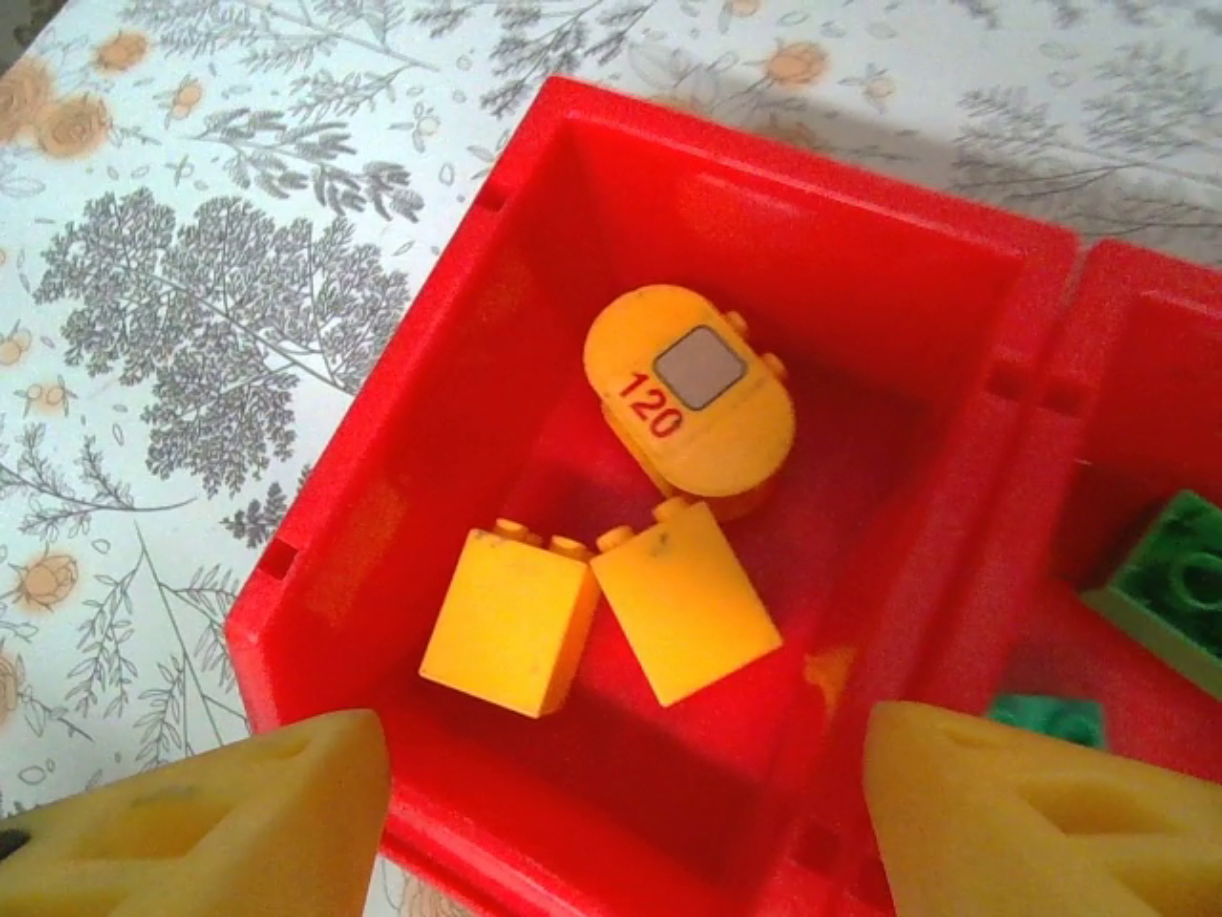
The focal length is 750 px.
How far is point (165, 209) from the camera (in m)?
0.282
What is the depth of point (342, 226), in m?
0.267
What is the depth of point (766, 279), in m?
0.188
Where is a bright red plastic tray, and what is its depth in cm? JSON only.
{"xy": [957, 402], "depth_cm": 15.0}
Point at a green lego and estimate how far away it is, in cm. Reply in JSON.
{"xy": [1159, 597], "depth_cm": 17.5}
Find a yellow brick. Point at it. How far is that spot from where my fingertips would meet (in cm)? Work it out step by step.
Where the fingertips would meet: pixel (626, 742), depth ≈ 9.3 cm
Yellow brick: pixel (506, 640), depth ≈ 18.1 cm
Ahead = object depth - fingertip depth = 18.1 - 9.3 = 8.8 cm
Right of the fingertips ≈ -2.8 cm
Down from the fingertips ≈ 0.9 cm
Straight-line distance = sqrt(ahead^2 + right^2 + down^2) = sqrt(8.8^2 + (-2.8)^2 + 0.9^2) = 9.3 cm
